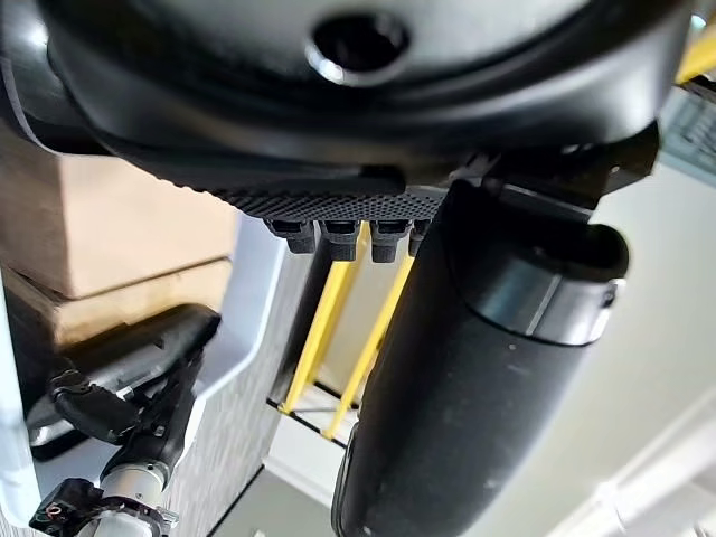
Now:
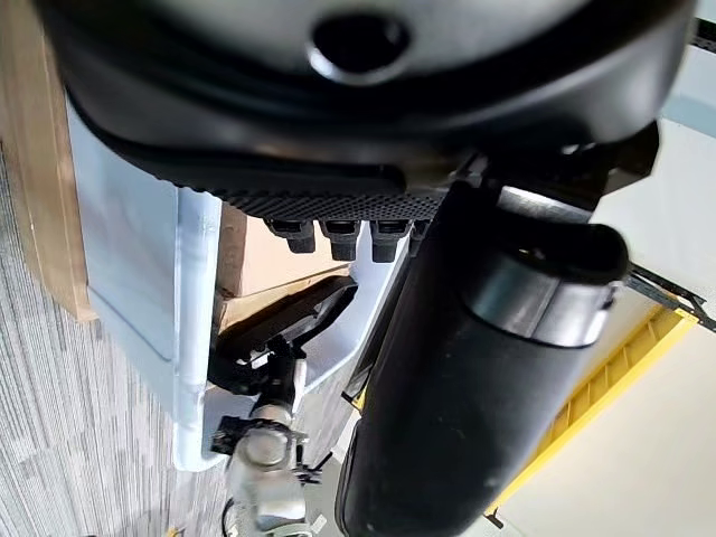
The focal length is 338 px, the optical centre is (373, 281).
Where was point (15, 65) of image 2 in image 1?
out of view
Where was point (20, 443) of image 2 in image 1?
out of view
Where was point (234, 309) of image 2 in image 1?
[72, 316]
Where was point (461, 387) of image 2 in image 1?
on the gripper
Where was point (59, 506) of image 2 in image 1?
out of view
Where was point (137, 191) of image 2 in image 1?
out of view
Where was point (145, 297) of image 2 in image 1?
out of view
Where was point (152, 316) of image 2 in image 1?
out of view
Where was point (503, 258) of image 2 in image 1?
on the gripper
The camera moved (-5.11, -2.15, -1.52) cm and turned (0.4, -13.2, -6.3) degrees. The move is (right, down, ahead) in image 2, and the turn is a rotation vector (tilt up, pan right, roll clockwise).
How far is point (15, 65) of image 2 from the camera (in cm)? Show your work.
Same point in image 1: out of view, so can't triangulate
Depth by eye: about 38.4 cm
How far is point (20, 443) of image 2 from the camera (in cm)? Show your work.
Same point in image 1: out of view, so can't triangulate
Depth by eye: about 68.5 cm
